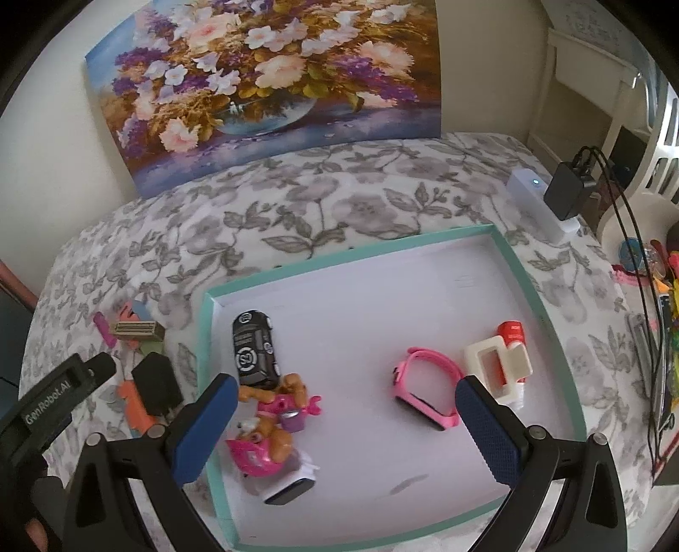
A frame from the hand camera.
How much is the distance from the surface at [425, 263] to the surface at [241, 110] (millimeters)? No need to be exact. about 362mm
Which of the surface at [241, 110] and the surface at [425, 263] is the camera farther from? the surface at [241, 110]
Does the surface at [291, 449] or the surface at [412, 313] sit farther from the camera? the surface at [412, 313]
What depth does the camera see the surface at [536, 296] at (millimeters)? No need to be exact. about 185mm
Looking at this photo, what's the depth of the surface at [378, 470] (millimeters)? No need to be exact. about 163mm
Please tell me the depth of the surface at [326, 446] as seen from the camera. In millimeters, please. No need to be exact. about 176mm
